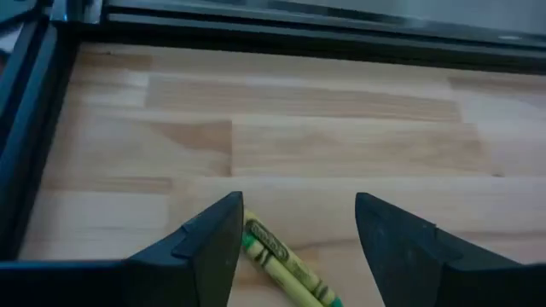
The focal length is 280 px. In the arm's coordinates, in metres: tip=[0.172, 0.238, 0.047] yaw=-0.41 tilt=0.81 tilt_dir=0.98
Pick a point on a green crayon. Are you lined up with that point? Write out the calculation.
Green crayon: pixel (281, 259)
Going straight down, the gripper lands at: (276, 230)
Error right in the image ≈ 0.003 m
Error up in the image ≈ -0.016 m
Image right, in the arm's axes = (cos(yaw), sin(yaw)) = (cos(-0.41), sin(-0.41)) = (0.917, -0.399)
Image up, in the arm's axes = (-sin(yaw), cos(yaw)) = (0.399, 0.917)
Move = error right × image right + error up × image up = 0.003 × (0.917, -0.399) + (-0.016) × (0.399, 0.917) = (-0.004, -0.016) m
New position = tip + move = (0.172, 0.238) + (-0.004, -0.016) = (0.168, 0.222) m
Length of the move = √((-0.004)² + (-0.016)²) = 0.016 m
Lined up (within 0.02 m)? 0.016 < 0.02, so yes
